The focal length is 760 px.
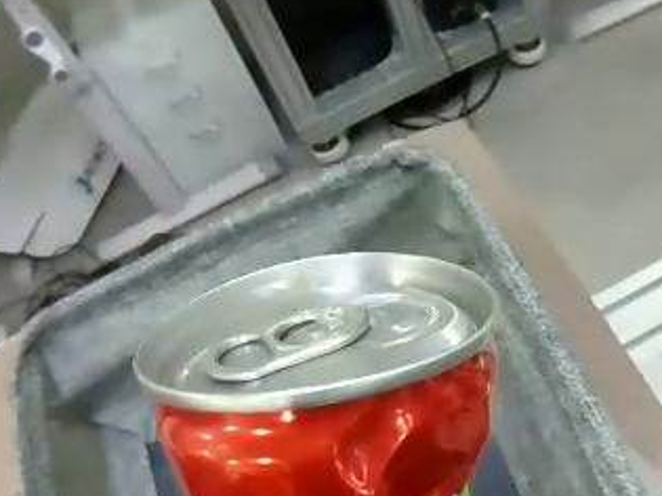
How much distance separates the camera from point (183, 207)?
1648 mm

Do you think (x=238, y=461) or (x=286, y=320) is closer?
(x=238, y=461)

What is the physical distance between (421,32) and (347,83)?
0.188 m

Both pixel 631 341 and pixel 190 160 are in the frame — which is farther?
pixel 190 160

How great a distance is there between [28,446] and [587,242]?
1.217 metres

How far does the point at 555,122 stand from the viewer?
154.0cm

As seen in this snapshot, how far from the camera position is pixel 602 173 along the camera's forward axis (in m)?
1.432

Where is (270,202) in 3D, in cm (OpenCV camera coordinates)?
(-2.7, -2.0, 34.0)

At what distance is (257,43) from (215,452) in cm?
141.8

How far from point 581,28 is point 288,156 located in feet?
2.438

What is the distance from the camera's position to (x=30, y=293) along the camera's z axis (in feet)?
5.240

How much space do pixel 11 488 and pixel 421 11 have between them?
4.338ft

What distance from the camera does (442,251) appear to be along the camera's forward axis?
1.208 feet

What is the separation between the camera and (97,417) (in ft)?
1.224

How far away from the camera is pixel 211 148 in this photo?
5.342 feet

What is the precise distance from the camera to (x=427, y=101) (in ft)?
5.524

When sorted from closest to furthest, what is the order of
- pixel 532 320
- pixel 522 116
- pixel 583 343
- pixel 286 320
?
pixel 286 320
pixel 532 320
pixel 583 343
pixel 522 116

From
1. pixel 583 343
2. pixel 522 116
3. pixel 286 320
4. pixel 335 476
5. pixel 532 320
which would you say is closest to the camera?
pixel 335 476

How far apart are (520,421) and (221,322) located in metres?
0.227

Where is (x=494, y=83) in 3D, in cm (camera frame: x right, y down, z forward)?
(36.4, -37.1, 165.0)

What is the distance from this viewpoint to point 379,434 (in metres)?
0.096

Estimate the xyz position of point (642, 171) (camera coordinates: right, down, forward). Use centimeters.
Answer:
(60.9, -15.5, 140.8)

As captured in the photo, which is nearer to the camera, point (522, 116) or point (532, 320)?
point (532, 320)
